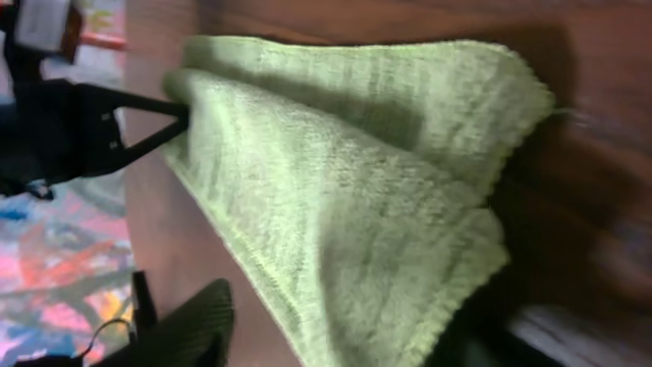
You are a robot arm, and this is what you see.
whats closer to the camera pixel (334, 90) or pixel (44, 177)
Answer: pixel (334, 90)
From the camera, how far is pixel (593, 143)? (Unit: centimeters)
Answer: 6.4
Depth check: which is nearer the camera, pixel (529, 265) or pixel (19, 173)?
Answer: pixel (529, 265)
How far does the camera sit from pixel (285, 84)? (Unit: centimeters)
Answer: 15.6
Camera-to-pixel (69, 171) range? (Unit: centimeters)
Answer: 22.1
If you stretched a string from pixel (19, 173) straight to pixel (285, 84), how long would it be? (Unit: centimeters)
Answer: 19.0
